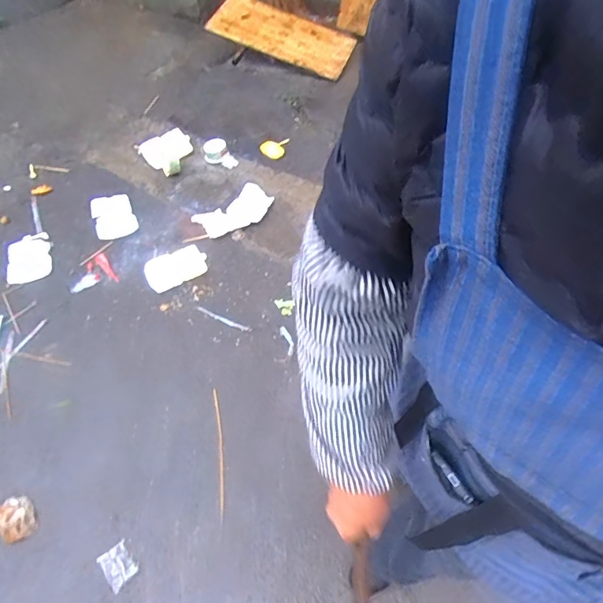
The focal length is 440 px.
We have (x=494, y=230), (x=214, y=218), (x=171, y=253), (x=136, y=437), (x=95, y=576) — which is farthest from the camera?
(x=214, y=218)

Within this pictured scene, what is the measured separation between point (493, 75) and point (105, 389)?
1446 millimetres

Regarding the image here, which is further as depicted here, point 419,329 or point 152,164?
point 152,164

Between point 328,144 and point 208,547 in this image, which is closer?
point 208,547

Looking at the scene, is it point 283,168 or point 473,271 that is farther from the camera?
point 283,168

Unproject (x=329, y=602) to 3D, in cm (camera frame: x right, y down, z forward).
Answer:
(6.7, 72.2, 106.2)

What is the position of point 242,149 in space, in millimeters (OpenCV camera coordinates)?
(-297, -766, 2241)

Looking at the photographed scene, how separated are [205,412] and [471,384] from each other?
120.6cm

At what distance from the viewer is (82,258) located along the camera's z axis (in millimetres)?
1776

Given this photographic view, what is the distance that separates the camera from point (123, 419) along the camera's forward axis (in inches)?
52.57

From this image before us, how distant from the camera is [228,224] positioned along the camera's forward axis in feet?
6.133

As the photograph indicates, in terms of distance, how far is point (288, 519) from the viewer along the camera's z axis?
3.846 feet

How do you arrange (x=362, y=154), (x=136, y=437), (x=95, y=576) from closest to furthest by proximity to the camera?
(x=362, y=154), (x=95, y=576), (x=136, y=437)

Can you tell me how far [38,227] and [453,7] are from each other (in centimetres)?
221.4

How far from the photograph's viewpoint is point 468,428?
0.929ft

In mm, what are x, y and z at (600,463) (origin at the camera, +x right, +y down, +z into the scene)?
(146, 79, 216)

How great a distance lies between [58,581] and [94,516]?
15.6 cm

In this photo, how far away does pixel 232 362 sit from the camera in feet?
4.792

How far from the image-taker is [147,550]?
113.7 cm

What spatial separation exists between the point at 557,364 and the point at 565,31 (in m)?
0.135

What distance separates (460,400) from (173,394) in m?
1.236

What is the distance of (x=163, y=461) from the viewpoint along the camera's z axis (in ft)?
4.185

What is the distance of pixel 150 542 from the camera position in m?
1.150
